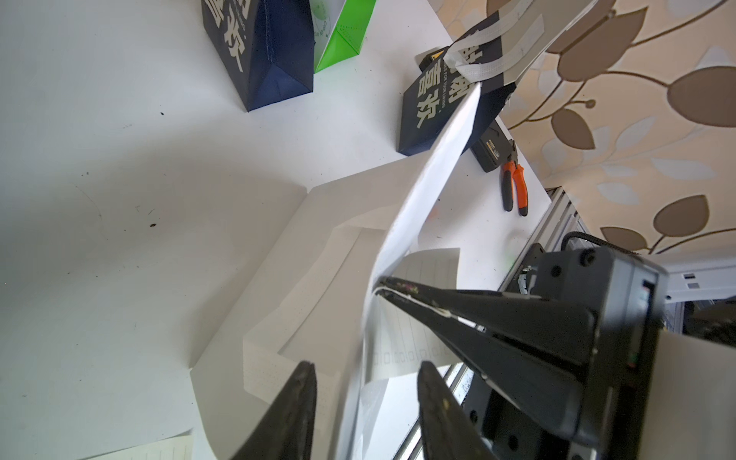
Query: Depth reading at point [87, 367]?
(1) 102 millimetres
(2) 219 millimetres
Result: 2
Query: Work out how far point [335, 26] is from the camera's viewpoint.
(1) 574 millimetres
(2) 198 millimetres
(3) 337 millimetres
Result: 3
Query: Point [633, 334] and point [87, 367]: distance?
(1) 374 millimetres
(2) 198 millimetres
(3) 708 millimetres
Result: 1
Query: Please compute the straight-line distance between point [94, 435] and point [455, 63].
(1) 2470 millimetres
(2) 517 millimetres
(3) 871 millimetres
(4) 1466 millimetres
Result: 2
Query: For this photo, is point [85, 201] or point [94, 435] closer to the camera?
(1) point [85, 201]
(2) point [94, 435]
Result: 2
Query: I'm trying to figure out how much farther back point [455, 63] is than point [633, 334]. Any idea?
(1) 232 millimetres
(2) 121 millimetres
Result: 1
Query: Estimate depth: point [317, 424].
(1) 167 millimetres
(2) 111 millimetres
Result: 2
